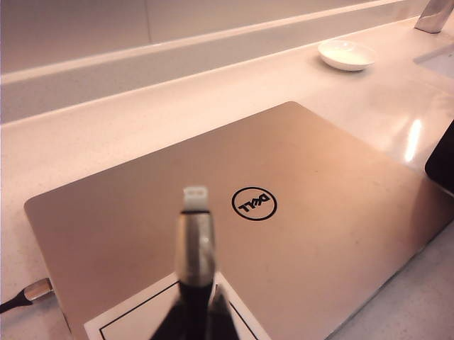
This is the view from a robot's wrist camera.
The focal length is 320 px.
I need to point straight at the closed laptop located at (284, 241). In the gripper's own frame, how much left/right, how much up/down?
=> right by 4.8 centimeters and down by 9.4 centimeters
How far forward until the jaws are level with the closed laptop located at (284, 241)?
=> about 13.2 centimeters
